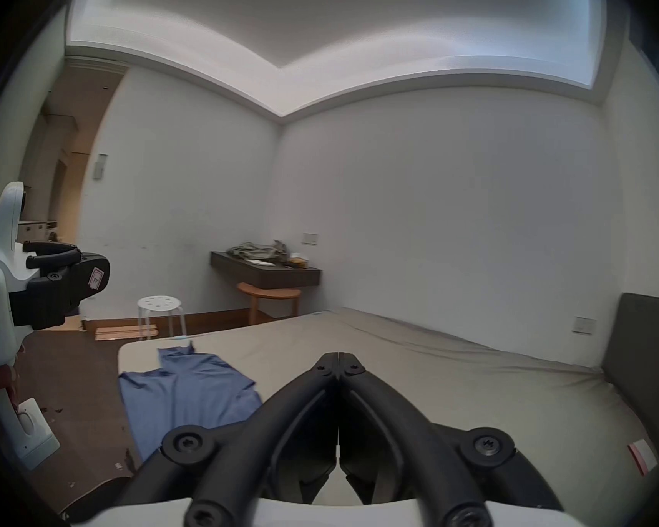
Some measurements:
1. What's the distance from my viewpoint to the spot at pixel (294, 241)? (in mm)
Estimated at 2073 millimetres.
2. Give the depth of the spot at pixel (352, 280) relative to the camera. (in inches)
The depth is 66 inches.
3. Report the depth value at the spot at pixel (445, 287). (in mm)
It's about 1246 millimetres away.
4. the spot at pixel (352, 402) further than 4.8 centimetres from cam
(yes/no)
yes
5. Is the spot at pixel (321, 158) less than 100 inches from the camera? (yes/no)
yes
